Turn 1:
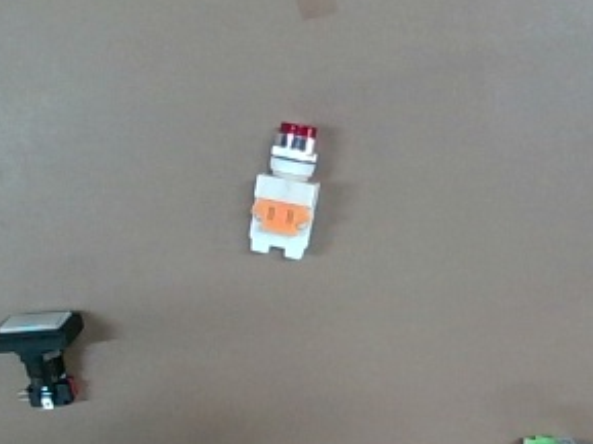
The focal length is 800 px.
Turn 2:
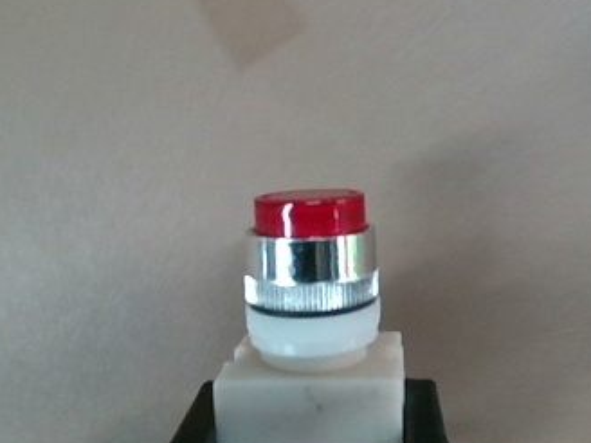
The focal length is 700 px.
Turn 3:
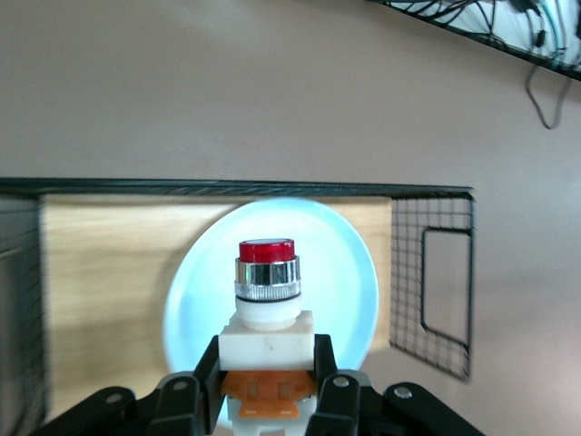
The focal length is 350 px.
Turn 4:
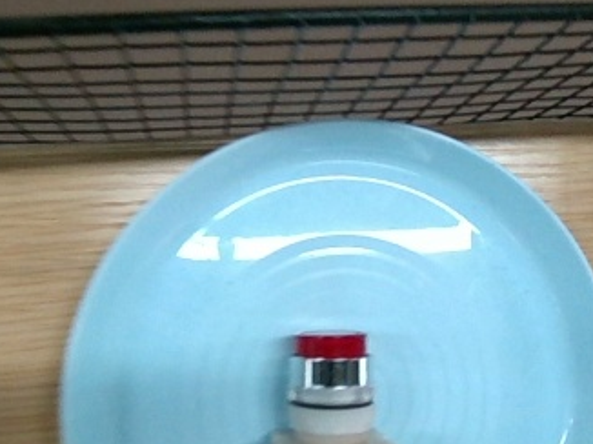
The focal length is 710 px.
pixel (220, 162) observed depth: 0.234 m
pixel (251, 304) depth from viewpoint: 0.245 m
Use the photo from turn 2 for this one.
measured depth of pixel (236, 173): 0.198 m
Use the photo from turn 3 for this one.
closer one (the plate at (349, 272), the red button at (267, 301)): the red button
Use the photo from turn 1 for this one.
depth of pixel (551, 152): 0.499 m
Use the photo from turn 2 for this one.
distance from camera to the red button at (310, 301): 0.143 m
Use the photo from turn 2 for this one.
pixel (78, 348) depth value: 0.214 m
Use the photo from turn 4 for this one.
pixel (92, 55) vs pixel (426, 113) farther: pixel (426, 113)
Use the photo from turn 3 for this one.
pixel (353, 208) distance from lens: 0.369 m
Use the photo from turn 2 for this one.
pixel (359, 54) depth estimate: 0.187 m
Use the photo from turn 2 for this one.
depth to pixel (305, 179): 0.194 m
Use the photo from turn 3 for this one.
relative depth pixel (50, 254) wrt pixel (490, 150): -0.380 m
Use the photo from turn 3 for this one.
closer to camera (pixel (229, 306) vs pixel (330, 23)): pixel (229, 306)
